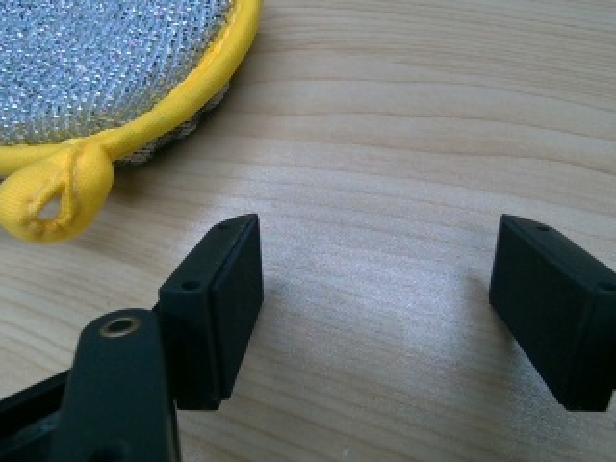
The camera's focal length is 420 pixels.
(1) Depth-wise, pixel (549, 85) or pixel (137, 112): which comes first?
Solution: pixel (137, 112)
(2) Depth-wise, pixel (262, 93) or pixel (437, 439): which comes first?
Solution: pixel (437, 439)
(3) Depth-wise, pixel (24, 341) or pixel (599, 116): which comes first?
Solution: pixel (24, 341)
(4) What's the distance from my viewpoint to pixel (282, 174)?
Solution: 0.130 meters
(5) What's the straight distance from pixel (262, 93) over to pixel (549, 85)?
Solution: 0.101 meters
(6) Based on this photo, what's the distance between pixel (137, 112) and pixel (24, 341)?
Solution: 0.065 meters
